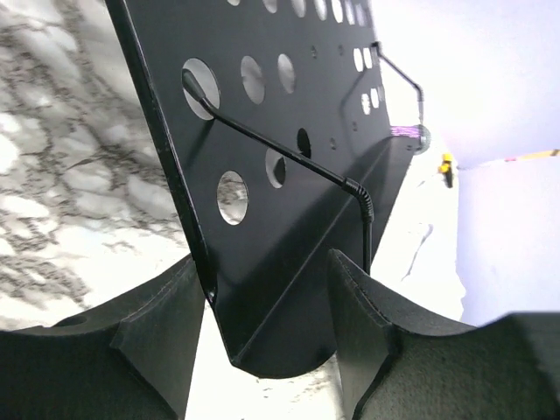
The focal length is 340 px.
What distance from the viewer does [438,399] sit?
5.1cm

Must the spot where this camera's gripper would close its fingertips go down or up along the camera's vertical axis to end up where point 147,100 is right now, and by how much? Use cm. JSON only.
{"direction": "up", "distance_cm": 5.5}

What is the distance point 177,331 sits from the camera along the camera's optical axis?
4.11 inches

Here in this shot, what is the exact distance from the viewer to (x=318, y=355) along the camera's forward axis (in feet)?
0.460

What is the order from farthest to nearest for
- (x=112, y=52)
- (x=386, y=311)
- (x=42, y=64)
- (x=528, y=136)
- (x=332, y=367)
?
1. (x=528, y=136)
2. (x=332, y=367)
3. (x=112, y=52)
4. (x=42, y=64)
5. (x=386, y=311)

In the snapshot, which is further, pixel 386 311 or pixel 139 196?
pixel 139 196

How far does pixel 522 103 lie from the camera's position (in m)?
0.604

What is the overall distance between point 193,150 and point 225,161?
0.019 metres

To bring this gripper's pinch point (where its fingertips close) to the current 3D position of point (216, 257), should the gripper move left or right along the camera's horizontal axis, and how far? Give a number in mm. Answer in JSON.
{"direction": "left", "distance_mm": 19}

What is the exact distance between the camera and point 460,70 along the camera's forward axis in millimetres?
550

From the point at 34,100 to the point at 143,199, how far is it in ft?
0.273

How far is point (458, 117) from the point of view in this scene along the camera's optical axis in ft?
2.188

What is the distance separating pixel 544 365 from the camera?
0.102ft

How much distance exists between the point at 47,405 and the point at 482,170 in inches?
37.45

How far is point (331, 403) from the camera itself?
1.273 ft

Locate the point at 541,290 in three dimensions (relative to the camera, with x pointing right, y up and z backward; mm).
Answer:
(517, -153, -679)

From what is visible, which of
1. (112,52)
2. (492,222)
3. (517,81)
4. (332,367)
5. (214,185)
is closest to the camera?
(214,185)

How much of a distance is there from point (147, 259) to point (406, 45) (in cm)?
49.4

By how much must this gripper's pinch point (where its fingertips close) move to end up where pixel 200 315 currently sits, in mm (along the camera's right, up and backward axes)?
(-25, -21, 15)

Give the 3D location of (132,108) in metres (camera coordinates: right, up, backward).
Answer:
(-0.104, 0.073, -0.235)

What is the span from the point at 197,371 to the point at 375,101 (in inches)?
13.51

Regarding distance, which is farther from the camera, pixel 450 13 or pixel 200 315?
pixel 450 13

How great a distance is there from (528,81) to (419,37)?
20.9 centimetres

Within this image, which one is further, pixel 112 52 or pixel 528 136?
pixel 528 136

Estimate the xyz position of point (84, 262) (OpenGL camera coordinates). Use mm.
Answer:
(-121, -30, -208)

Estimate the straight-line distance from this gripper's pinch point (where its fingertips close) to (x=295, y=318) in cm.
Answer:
3.2

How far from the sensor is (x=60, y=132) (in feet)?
0.662
